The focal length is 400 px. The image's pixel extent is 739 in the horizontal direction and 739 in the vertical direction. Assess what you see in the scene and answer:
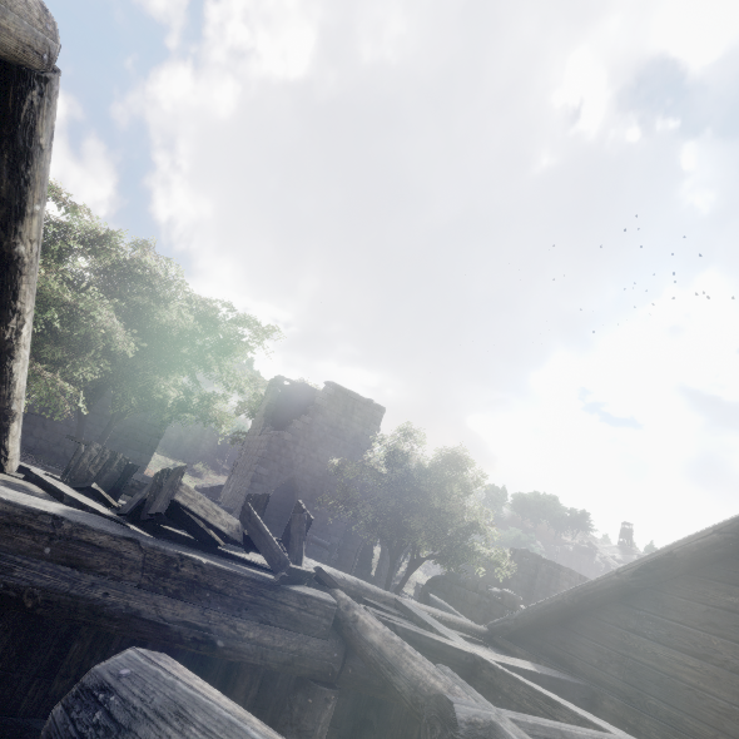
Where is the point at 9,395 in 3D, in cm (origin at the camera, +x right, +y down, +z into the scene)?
(-388, 28, 428)

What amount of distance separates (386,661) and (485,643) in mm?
4689

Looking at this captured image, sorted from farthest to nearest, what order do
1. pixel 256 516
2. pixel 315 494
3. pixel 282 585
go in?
1. pixel 315 494
2. pixel 256 516
3. pixel 282 585

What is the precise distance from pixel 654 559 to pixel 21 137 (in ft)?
29.3

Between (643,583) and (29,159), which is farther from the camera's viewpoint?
(643,583)

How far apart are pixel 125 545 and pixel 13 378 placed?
6.93 feet

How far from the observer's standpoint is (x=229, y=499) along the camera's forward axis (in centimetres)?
2207

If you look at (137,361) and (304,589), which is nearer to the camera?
(304,589)

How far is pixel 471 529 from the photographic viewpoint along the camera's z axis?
16.1 metres

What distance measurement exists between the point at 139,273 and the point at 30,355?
213 inches

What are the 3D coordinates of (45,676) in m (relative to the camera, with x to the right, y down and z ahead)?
(-4.50, 4.27, 5.42)

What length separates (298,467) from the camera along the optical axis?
21403mm

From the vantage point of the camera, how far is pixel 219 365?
49.6 feet

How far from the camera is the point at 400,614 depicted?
6690 millimetres

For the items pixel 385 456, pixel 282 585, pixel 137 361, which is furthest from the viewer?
pixel 385 456

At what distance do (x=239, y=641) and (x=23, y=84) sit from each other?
4.99 meters

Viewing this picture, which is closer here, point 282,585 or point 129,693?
point 129,693

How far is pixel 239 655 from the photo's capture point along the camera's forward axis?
164 inches

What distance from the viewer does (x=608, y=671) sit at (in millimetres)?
6255

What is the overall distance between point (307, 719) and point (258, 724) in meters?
4.31

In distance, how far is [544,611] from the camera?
7349mm

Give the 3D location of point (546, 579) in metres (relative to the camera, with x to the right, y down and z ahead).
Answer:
(9.67, 11.49, 21.68)

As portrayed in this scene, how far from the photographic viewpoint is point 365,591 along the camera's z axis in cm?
703
